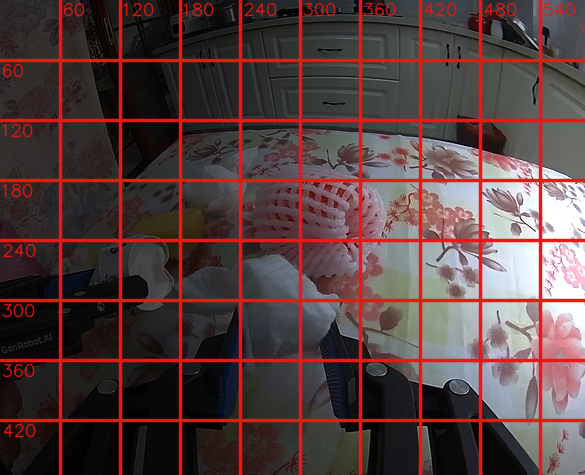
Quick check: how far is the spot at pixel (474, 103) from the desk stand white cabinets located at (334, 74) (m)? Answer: 0.80 m.
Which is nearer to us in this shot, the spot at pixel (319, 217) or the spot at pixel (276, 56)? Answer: The spot at pixel (319, 217).
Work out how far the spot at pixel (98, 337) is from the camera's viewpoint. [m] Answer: 0.19 m.
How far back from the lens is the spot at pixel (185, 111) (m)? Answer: 1.72 m.
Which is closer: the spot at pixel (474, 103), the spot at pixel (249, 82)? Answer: The spot at pixel (474, 103).
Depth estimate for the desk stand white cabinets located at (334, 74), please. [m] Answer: 1.31 m.
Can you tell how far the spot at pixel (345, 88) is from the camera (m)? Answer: 1.36 m.
